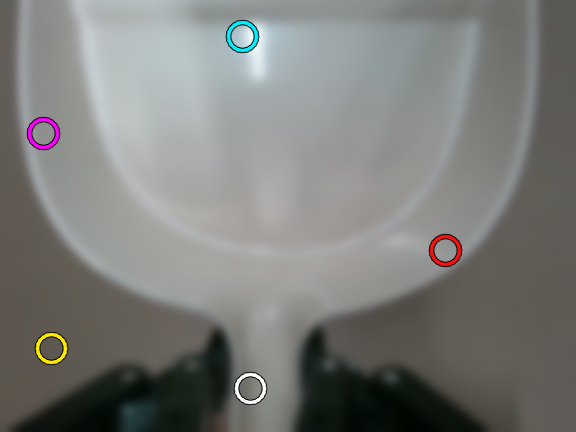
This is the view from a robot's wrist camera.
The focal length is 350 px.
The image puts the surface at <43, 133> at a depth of 15.2 cm.
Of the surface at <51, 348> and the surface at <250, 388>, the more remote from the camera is the surface at <51, 348>.
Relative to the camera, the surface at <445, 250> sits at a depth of 14.9 cm.
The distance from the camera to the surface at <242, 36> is 18.7 cm.
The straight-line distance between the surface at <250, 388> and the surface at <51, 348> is 22.9 cm.
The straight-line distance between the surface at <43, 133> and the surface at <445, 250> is 18.3 cm.
